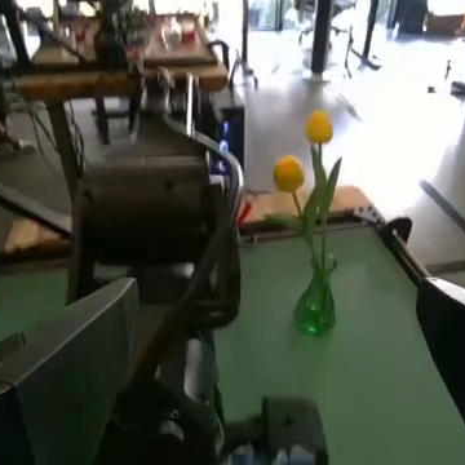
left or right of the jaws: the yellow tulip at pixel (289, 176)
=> right
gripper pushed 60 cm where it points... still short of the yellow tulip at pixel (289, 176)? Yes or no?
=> no
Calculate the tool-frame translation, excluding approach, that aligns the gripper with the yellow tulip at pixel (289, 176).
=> right by 3.2 cm; down by 4.8 cm
